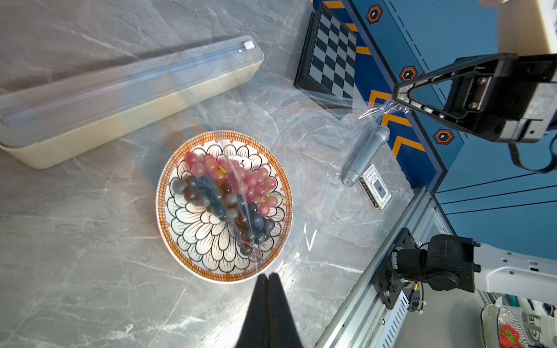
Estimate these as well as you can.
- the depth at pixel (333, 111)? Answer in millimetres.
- 529 millimetres
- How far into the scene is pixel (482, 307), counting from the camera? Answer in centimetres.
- 66 centimetres
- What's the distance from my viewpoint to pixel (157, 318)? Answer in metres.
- 0.24 metres
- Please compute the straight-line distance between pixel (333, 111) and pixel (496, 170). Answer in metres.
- 0.45 metres
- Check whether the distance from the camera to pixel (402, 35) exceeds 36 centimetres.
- Yes
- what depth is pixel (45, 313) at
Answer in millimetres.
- 195 millimetres
